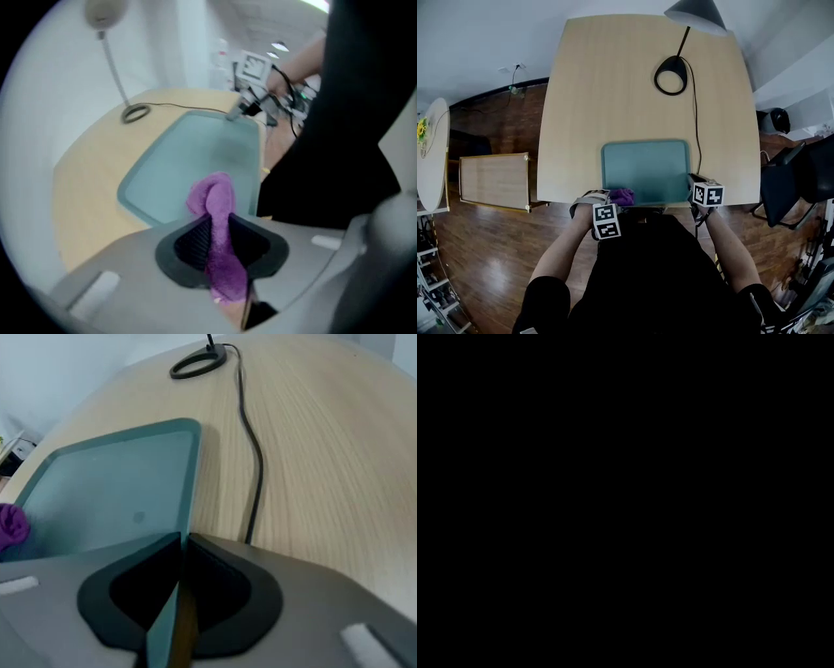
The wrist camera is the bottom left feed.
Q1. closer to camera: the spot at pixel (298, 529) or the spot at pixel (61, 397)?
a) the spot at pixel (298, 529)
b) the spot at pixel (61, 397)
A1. a) the spot at pixel (298, 529)

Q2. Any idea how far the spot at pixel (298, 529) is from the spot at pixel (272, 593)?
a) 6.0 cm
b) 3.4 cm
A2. a) 6.0 cm

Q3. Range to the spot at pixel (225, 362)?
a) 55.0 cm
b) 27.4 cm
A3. b) 27.4 cm

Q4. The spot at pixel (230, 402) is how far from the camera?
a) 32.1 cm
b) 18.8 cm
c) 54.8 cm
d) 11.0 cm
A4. b) 18.8 cm

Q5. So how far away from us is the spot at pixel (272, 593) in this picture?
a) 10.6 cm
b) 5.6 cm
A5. b) 5.6 cm

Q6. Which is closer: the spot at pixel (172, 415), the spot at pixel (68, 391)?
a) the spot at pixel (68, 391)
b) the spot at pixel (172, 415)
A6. b) the spot at pixel (172, 415)

